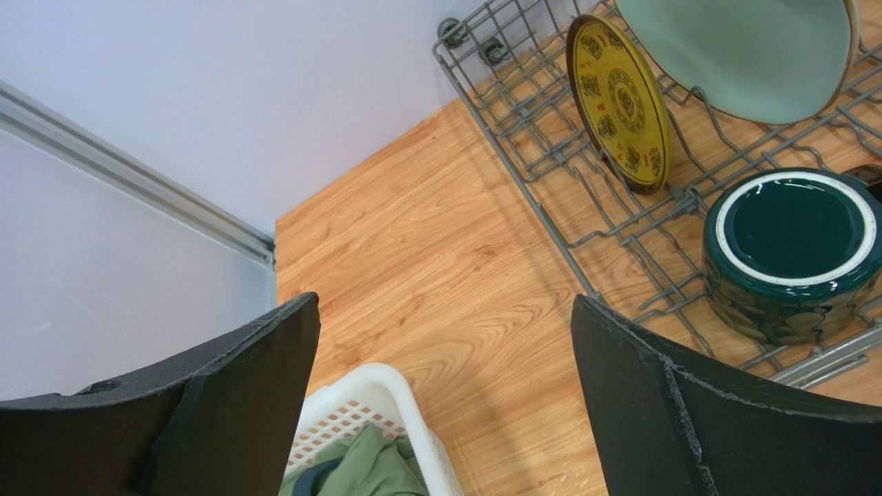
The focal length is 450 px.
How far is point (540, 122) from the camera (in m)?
0.493
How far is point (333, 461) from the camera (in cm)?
36.5
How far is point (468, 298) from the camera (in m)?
0.440
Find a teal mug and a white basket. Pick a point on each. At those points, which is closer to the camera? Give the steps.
Teal mug: at (791, 224), depth ≈ 24.3 cm
White basket: at (368, 397), depth ≈ 33.7 cm
Depths: 24.3 < 33.7
Closer to the camera: teal mug
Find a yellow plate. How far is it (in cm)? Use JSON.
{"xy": [620, 104], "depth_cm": 35.8}
